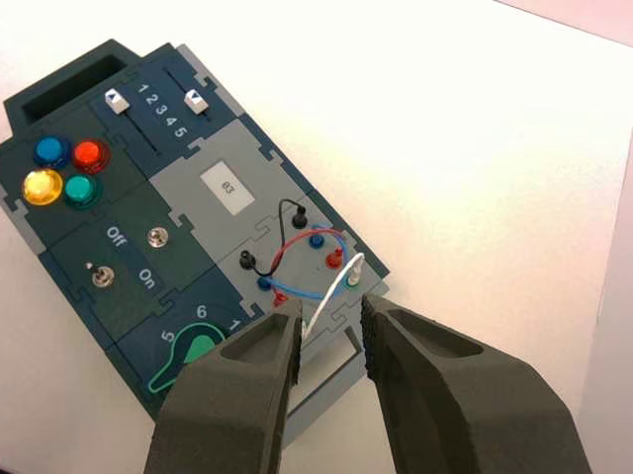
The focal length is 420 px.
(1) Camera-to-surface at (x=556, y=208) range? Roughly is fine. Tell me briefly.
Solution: The camera is 49 centimeters from the surface at (x=556, y=208).
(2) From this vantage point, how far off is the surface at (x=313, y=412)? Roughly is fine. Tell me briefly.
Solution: It's about 33 centimeters away.
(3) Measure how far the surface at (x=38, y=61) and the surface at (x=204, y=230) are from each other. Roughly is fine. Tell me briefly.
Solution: Straight line: 34 centimeters.
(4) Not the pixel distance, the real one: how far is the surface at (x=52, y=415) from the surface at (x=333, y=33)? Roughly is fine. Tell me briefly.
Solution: About 53 centimeters apart.
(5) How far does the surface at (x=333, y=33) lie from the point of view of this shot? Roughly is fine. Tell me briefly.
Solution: Its depth is about 53 centimeters.
